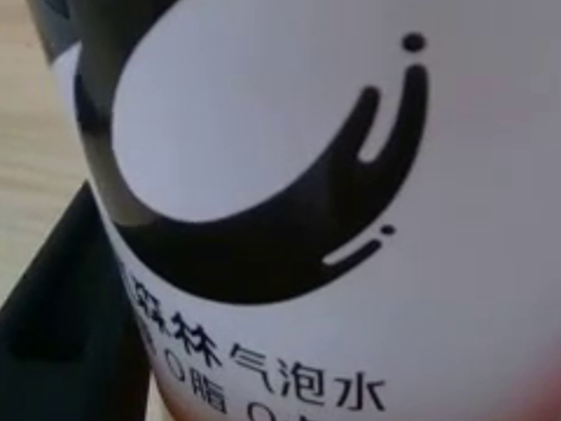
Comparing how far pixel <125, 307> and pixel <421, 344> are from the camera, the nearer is pixel <421, 344>.
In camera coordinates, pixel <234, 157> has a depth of 6 cm.
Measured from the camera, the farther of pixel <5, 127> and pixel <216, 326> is pixel <5, 127>.
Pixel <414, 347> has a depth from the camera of 7 cm.
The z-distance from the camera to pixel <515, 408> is 8 cm.
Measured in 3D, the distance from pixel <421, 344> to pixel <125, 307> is 4 cm.
